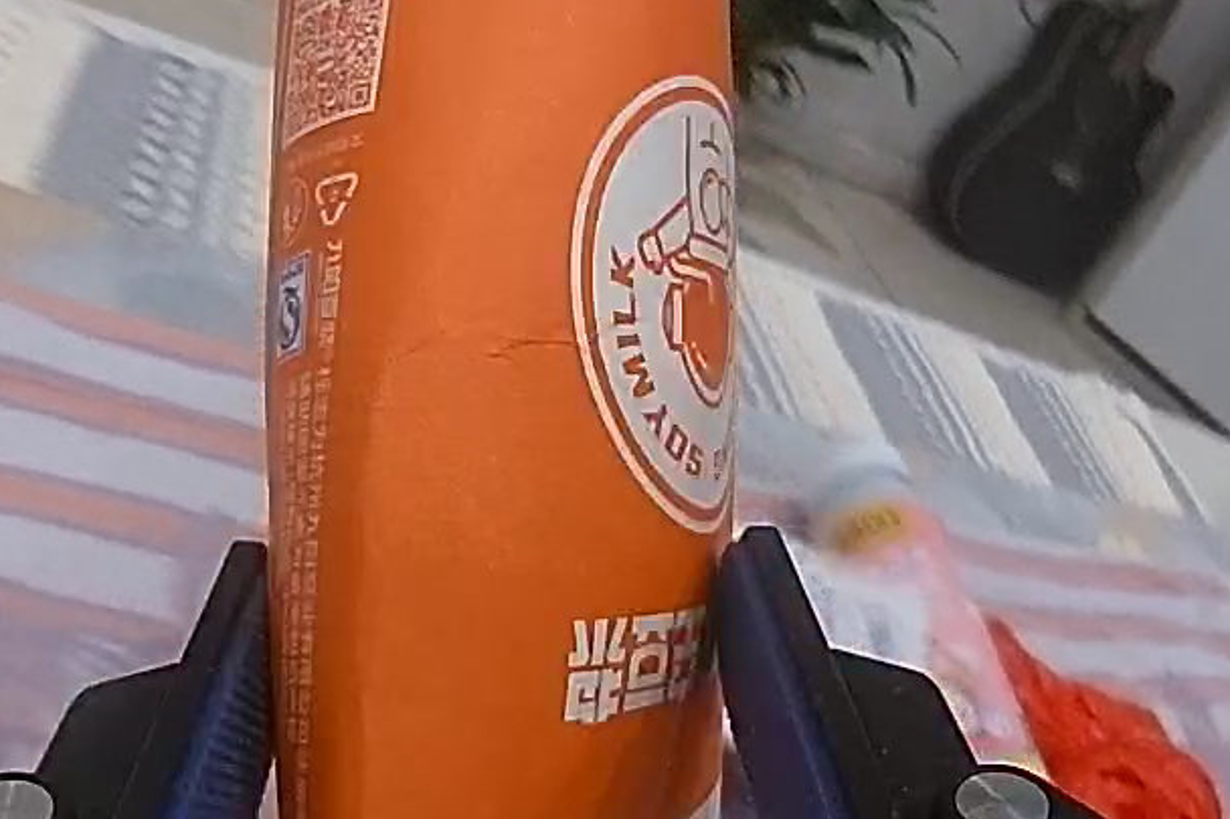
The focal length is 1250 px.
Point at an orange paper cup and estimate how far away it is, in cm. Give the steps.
Pixel: (506, 144)
Edge pixels: (270, 466), (731, 466)
Span in pixels = 731 - 270 = 461 px
Actual span ≈ 4.1 cm
Distance = focal length · actual span / span in pixels = 1250 · 4.1 / 461 = 11.1 cm
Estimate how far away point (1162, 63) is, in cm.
203.8
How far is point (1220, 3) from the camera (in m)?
1.996
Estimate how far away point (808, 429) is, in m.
0.493
